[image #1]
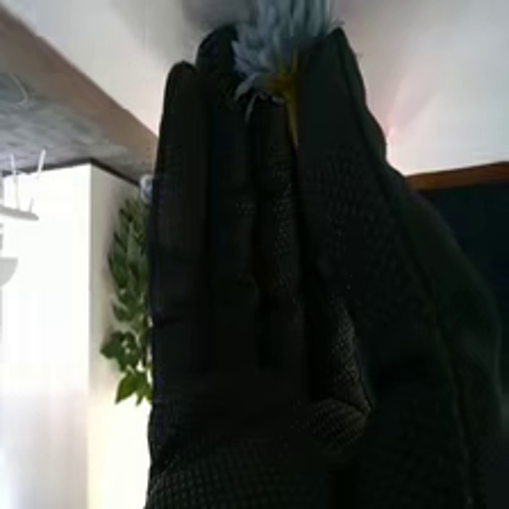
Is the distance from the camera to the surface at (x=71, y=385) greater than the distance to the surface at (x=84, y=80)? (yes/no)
Yes
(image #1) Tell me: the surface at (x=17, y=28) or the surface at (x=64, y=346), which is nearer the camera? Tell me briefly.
The surface at (x=17, y=28), it seems.
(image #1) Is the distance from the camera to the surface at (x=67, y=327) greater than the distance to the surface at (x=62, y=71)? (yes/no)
Yes
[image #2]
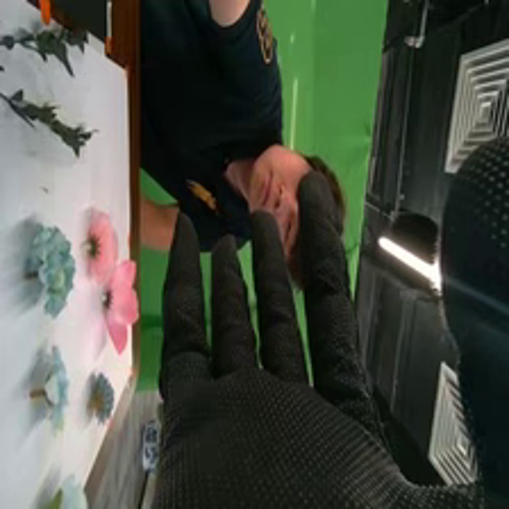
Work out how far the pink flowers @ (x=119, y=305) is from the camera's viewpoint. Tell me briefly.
1.1 ft, roughly.
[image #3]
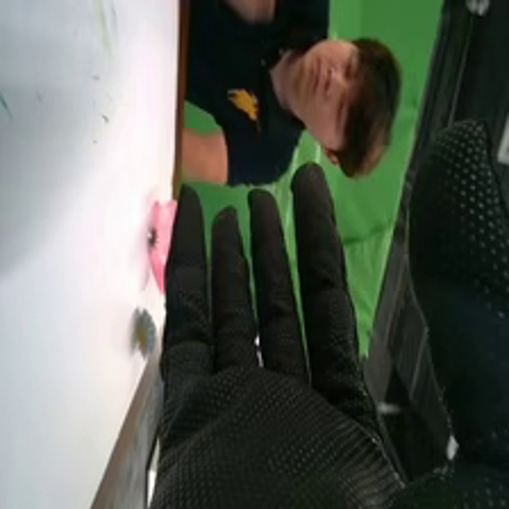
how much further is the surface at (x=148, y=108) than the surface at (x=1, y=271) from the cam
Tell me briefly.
It's 0.6 ft farther away.
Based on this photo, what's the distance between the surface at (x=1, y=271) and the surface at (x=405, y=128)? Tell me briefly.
Straight line: 5.4 ft.
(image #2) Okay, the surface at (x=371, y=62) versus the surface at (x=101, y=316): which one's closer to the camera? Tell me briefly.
The surface at (x=101, y=316) is closer to the camera.
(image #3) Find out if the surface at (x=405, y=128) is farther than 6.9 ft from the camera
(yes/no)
No
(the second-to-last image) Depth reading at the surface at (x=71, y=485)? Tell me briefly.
It's 0.8 ft away.
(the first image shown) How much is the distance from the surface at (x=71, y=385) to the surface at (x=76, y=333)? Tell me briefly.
They're about 0.8 ft apart.
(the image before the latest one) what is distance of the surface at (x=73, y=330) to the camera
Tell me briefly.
0.9 ft.
